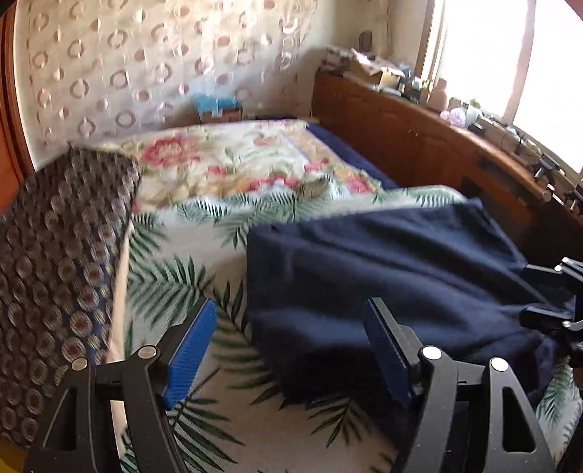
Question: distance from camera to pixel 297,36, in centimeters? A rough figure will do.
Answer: 144

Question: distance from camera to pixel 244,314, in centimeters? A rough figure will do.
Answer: 18

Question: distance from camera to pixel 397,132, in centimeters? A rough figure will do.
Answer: 131

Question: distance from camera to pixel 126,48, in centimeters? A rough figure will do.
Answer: 101

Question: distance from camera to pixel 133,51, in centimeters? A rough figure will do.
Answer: 105

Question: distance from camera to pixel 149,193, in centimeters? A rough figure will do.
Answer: 67

